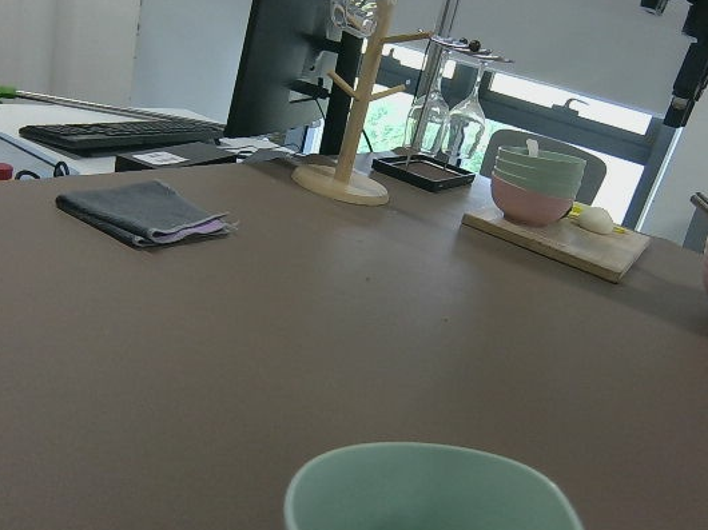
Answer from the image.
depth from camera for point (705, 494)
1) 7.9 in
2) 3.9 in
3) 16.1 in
3) 16.1 in
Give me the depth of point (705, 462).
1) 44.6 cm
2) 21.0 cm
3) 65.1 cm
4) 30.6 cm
1) 44.6 cm
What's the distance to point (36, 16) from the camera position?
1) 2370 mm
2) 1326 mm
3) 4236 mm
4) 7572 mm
1) 2370 mm
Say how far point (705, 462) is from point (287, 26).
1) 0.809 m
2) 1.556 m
1) 0.809 m
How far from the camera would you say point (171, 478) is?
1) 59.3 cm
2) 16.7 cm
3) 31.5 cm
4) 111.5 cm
3) 31.5 cm
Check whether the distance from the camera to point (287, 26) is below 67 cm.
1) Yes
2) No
2) No
